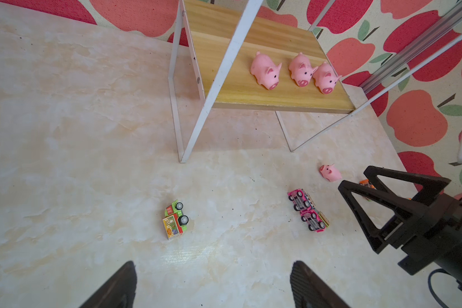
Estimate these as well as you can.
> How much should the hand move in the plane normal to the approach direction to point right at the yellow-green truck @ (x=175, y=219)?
To center the yellow-green truck @ (x=175, y=219) on the tool axis, the gripper moves 0.062 m left and 0.116 m down.
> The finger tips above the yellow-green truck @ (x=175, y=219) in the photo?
No.
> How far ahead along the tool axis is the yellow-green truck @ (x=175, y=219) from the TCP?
0.159 m.
